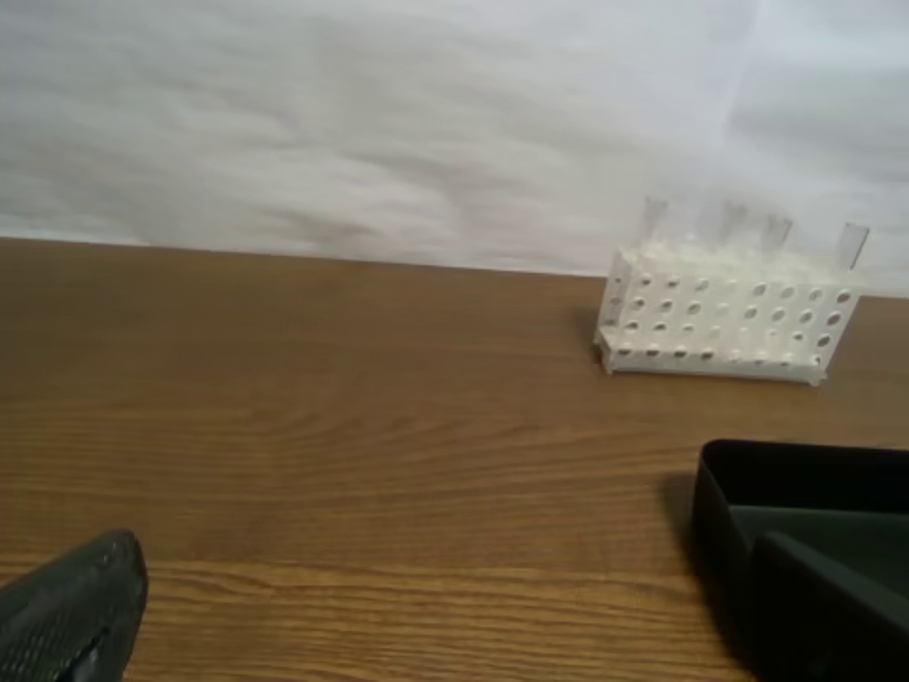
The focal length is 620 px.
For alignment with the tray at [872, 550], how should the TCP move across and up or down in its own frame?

Right by 23.5 cm, down by 17.9 cm.

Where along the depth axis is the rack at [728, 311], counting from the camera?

45.0 cm.

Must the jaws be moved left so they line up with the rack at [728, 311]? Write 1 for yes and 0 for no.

0

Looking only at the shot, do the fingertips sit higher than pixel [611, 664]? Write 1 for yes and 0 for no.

1.

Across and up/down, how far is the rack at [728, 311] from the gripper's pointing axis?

Right by 20.1 cm, down by 10.4 cm.

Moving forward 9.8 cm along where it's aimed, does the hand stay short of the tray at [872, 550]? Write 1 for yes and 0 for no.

1

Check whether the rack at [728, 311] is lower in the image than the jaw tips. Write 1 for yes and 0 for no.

0.

